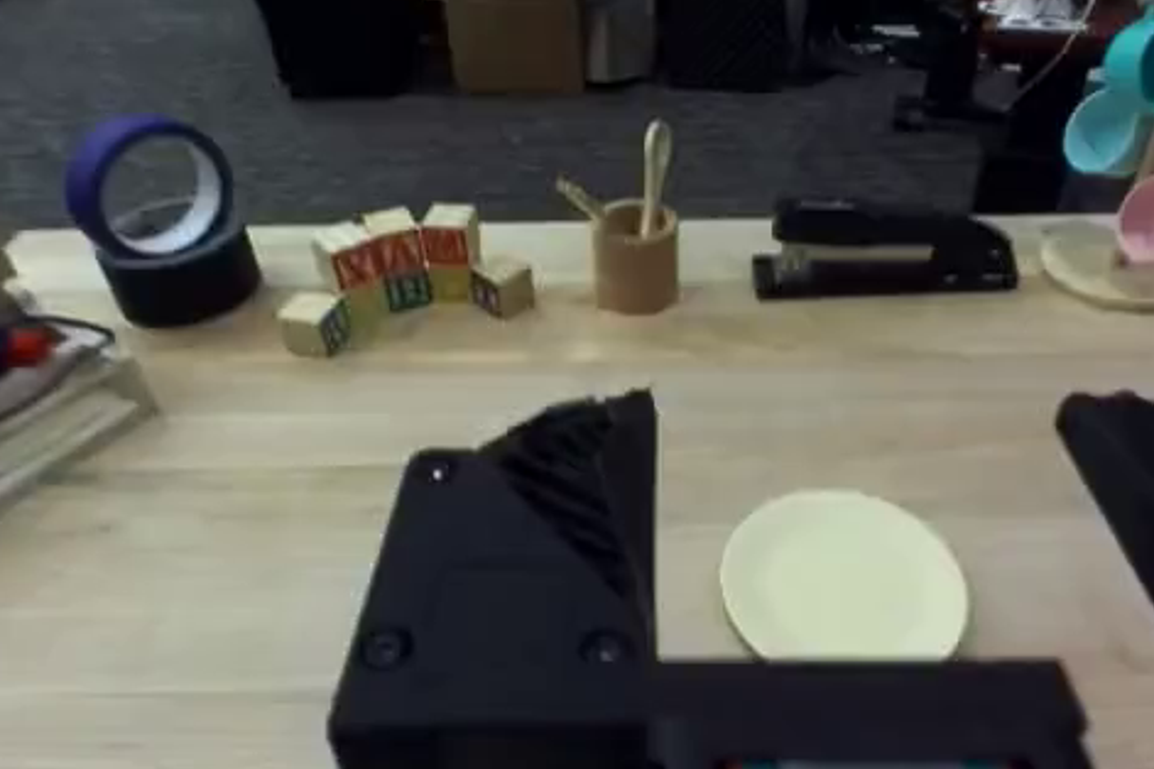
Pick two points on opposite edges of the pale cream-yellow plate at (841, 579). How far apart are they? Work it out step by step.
Physical span ≈ 11.5 cm
Edges: (721, 574), (961, 574)
Span in the image = 961 - 721 = 240 px
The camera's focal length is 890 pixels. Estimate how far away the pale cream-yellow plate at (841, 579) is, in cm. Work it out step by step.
Distance from the camera = focal length * physical span / span in the image = 890 * 11.5 / 240 = 42.6 cm
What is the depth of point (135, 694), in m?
0.39
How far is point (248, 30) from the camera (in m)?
3.91
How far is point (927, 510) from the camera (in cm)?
47.1
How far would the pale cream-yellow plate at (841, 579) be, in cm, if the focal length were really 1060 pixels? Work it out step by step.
Distance from the camera = focal length * physical span / span in the image = 1060 * 11.5 / 240 = 50.8 cm
